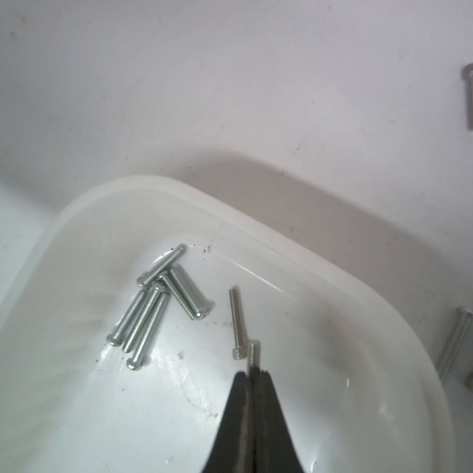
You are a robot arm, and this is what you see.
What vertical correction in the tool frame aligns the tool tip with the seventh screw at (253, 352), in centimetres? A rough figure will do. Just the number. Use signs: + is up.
-3
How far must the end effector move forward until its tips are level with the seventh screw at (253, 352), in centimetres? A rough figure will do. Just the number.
4
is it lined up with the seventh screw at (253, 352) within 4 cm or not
Yes.
